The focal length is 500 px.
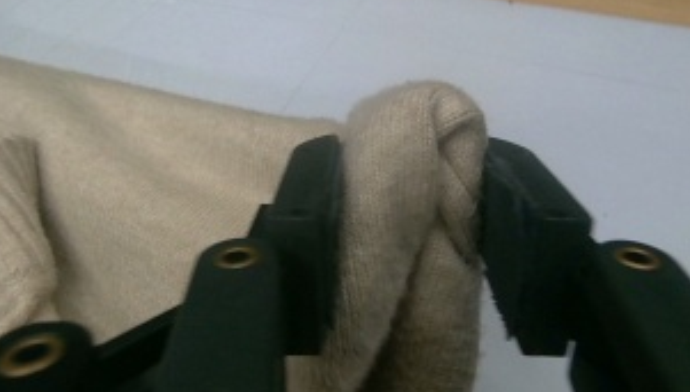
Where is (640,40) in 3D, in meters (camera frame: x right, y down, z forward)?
(0.147, -0.077, 0.235)

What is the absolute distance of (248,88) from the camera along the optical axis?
24.1cm

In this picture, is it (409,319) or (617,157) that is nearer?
(409,319)

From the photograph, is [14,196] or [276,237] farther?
[14,196]

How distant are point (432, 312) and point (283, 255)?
0.03 meters

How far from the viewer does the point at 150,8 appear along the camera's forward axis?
29.6 cm

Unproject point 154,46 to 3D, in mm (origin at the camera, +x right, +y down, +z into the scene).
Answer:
(-103, -81, 270)

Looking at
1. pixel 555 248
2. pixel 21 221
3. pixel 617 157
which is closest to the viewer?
pixel 555 248

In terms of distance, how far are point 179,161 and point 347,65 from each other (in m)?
0.11

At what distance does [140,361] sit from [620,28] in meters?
0.27

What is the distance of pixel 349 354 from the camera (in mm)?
90

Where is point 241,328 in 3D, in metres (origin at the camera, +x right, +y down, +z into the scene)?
(-0.012, 0.015, 0.060)

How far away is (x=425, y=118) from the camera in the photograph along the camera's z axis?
0.09 metres

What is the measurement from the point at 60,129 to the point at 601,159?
0.21 m

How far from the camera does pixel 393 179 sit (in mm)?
90

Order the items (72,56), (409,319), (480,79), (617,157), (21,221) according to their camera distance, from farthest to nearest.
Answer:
(72,56), (480,79), (617,157), (21,221), (409,319)

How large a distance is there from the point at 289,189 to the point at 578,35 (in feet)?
0.72

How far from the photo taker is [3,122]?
0.639 feet

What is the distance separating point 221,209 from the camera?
153mm

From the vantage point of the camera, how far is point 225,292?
65mm

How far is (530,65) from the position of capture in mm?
233

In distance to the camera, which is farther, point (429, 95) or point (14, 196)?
point (14, 196)

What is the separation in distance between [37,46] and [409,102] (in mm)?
265
